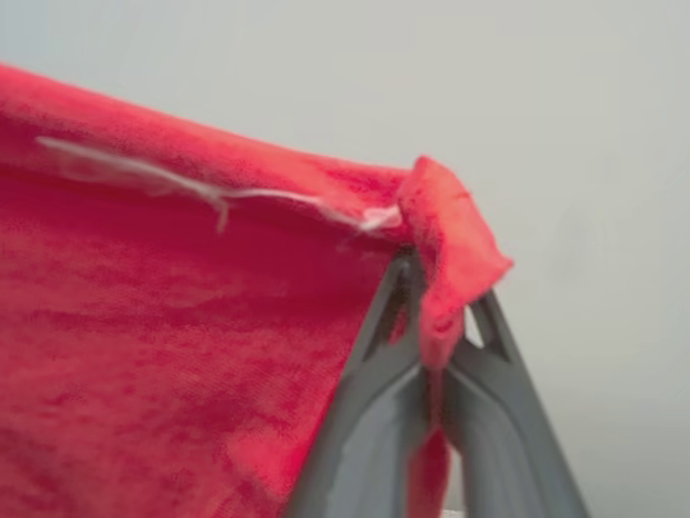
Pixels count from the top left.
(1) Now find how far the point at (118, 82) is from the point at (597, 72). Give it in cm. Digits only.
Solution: 46.2
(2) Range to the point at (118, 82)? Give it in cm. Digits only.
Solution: 64.5
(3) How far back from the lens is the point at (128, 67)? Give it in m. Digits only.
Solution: 0.634
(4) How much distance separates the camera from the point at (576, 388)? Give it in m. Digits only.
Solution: 0.643
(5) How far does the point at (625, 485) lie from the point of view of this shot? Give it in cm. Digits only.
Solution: 68.2
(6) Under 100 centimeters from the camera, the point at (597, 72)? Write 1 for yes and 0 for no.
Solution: 1
